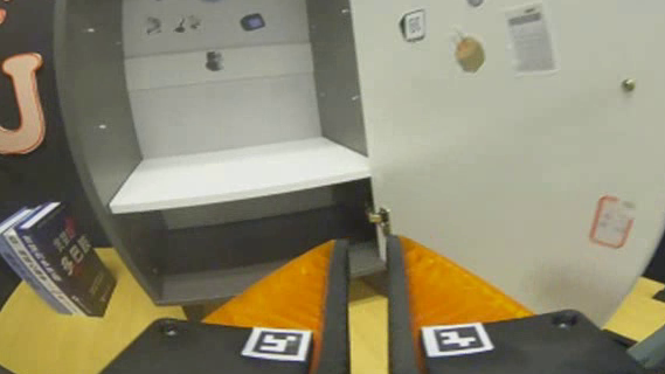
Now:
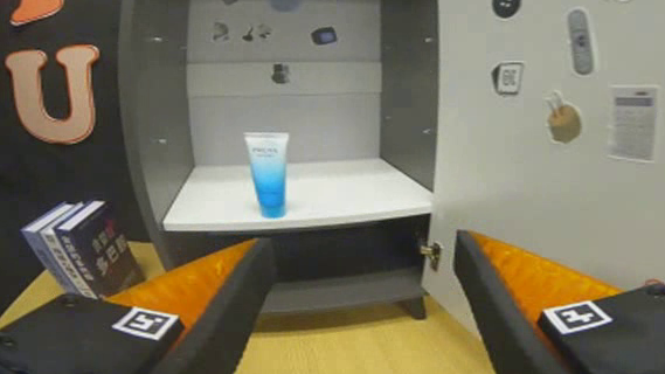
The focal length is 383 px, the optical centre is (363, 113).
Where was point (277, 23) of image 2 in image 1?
[206, 14]
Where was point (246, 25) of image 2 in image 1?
[176, 17]
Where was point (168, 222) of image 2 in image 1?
[115, 205]
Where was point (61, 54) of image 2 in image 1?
[7, 64]
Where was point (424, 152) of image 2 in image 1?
[356, 119]
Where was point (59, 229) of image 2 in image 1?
[19, 229]
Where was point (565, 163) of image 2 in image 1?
[478, 90]
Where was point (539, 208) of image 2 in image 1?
[461, 143]
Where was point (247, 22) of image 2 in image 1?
[177, 15]
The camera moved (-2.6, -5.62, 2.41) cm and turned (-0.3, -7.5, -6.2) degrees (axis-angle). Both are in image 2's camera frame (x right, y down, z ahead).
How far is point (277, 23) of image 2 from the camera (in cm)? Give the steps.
Same point in image 1: (206, 14)
Lens distortion: too large to triangulate
Estimated depth ≈ 66.1 cm
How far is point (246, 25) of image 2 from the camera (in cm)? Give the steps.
Same point in image 1: (176, 17)
Lens distortion: too large to triangulate
Estimated depth ≈ 64.5 cm
